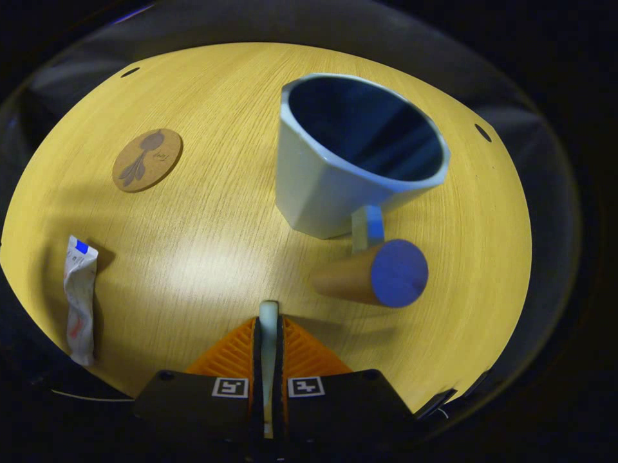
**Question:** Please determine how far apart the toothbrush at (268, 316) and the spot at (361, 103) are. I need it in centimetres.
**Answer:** 15.4 centimetres

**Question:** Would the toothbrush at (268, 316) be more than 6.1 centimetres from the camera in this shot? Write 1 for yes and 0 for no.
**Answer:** 1

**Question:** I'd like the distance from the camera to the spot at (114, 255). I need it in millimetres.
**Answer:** 111 millimetres

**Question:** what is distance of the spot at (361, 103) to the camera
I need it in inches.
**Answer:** 3.6 inches

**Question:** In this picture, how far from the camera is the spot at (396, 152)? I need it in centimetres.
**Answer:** 9.9 centimetres

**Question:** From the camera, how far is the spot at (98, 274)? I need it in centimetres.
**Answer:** 10.2 centimetres

